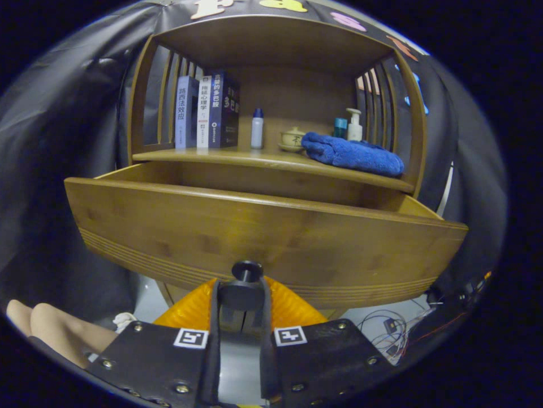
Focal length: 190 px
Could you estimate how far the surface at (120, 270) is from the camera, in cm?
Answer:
52.2
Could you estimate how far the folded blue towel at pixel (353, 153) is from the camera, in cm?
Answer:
28.0
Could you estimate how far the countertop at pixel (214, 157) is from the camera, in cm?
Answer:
27.7
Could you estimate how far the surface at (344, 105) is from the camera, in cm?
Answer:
51.5
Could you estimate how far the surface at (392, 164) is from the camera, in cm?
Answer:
29.3
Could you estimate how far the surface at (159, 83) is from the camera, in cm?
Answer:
47.4
